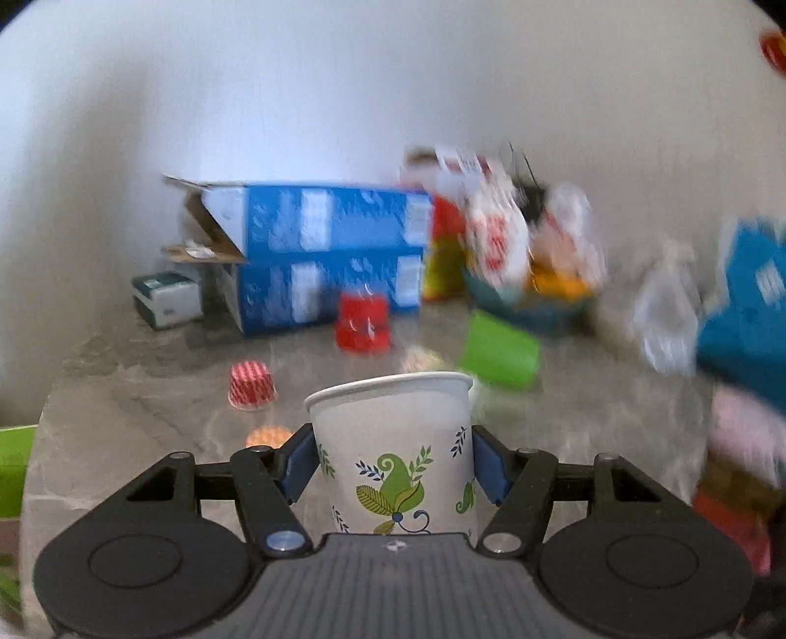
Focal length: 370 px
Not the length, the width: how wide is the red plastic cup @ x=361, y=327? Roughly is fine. approximately 63 millimetres
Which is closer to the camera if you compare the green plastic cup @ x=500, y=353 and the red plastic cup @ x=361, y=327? the green plastic cup
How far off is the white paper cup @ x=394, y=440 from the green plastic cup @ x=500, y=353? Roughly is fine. approximately 287 millimetres
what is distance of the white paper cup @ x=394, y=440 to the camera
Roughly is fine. approximately 114 millimetres
